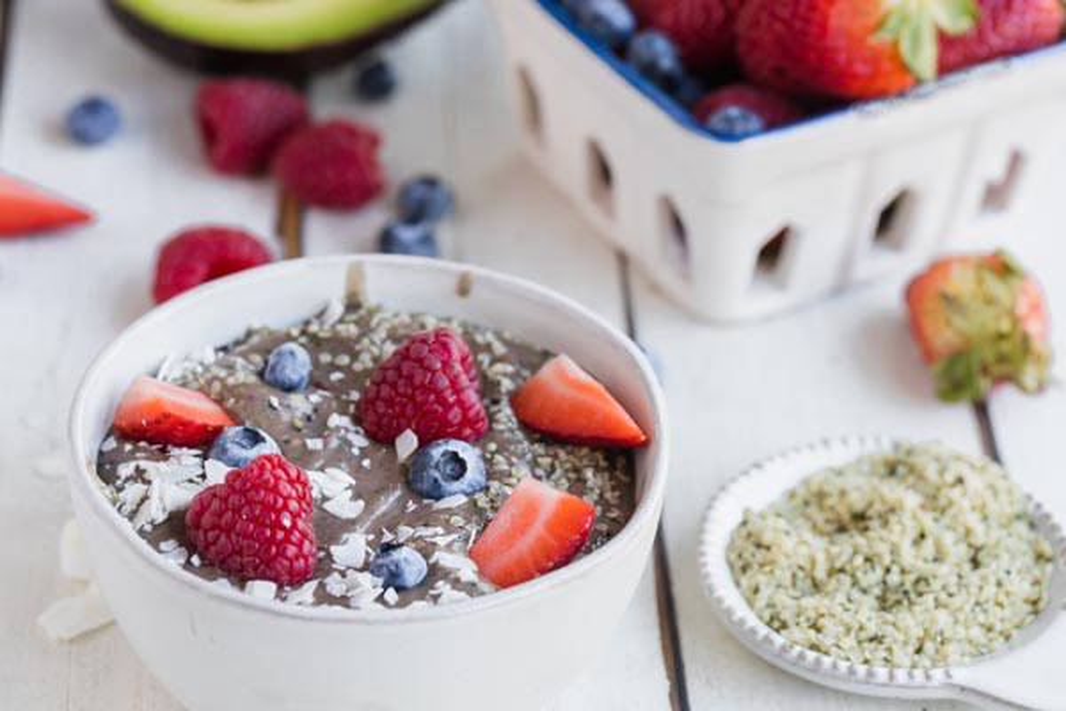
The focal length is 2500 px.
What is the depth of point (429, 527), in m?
0.433
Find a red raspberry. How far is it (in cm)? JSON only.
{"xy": [256, 523], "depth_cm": 41.7}
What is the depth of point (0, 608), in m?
0.476
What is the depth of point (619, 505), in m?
0.449
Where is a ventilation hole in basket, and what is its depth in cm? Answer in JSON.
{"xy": [674, 237], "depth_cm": 56.6}
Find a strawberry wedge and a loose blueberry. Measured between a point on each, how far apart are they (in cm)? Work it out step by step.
Strawberry wedge: at (574, 407), depth ≈ 45.8 cm
Loose blueberry: at (446, 470), depth ≈ 44.1 cm
Gap across the image ≈ 2.5 cm
Depth gap = 45.8 - 44.1 = 1.7 cm
Straight-line distance = √(gap across the image² + depth gap²) = √(2.5² + 1.7²) = 3.0 cm
